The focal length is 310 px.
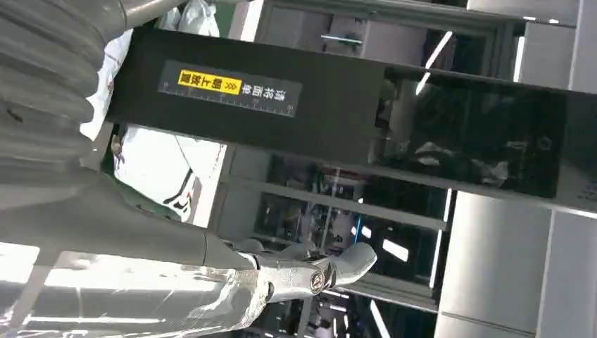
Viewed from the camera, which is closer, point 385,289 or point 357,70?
point 357,70

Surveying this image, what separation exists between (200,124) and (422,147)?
26.6cm

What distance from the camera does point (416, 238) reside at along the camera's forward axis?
2336mm

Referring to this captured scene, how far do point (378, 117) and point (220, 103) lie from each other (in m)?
0.192

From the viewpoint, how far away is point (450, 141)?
1.117ft

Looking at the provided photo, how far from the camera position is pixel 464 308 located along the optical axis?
6.753ft

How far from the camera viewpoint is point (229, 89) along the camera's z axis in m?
0.379

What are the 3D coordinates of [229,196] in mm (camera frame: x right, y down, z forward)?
(-585, 204, 2501)

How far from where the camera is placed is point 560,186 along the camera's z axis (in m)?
0.323

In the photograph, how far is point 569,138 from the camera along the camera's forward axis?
326 millimetres

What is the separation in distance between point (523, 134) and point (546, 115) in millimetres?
32

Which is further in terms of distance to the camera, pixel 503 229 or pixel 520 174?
pixel 503 229

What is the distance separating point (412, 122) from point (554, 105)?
0.499ft

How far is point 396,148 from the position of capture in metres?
0.348

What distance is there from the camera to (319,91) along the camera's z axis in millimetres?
362

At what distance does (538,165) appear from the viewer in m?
0.328

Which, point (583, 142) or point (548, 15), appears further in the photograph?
point (548, 15)

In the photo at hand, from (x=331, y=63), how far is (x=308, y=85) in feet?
0.128

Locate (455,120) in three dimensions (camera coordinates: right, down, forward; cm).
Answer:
(17.5, -5.7, 34.2)

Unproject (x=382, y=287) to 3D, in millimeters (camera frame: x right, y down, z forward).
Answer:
(600, 852, 2219)

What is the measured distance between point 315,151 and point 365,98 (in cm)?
8.3
